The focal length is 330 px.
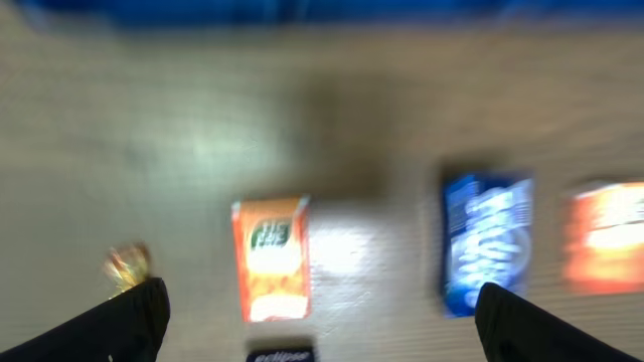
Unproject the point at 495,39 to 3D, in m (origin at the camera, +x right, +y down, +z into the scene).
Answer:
(0.097, -0.077, 0.174)

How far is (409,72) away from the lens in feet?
0.569

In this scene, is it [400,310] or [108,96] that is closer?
[108,96]

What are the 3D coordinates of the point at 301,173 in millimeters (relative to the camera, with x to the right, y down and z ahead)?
(-7, -5, 176)

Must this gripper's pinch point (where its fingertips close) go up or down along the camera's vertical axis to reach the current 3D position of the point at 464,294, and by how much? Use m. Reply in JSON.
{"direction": "down", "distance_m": 0.022}

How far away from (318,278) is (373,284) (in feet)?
0.106

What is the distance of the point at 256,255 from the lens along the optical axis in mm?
172

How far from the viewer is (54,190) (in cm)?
16.9

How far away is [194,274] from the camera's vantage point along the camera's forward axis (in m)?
0.180

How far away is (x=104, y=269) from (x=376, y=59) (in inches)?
7.29

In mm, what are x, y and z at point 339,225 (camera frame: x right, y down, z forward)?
(14, 24, 181)

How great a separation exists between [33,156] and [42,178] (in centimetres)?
1.2

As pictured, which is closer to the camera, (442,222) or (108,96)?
(108,96)

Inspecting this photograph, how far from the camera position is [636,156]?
189 millimetres

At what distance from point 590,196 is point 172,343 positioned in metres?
0.257

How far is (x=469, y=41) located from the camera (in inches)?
6.83

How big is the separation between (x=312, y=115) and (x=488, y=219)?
104 millimetres

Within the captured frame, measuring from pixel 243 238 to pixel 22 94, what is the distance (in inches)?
5.20

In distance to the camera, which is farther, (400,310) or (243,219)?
(400,310)

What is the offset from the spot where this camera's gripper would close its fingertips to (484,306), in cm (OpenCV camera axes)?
(4.5, -0.3, -1.0)

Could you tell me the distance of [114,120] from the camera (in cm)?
16.7

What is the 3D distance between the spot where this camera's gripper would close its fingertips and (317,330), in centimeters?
10.5

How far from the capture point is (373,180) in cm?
17.9

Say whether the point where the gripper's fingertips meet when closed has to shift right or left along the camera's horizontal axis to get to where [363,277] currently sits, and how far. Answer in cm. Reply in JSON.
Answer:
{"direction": "right", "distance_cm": 2.8}

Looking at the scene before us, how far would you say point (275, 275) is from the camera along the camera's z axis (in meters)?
0.175
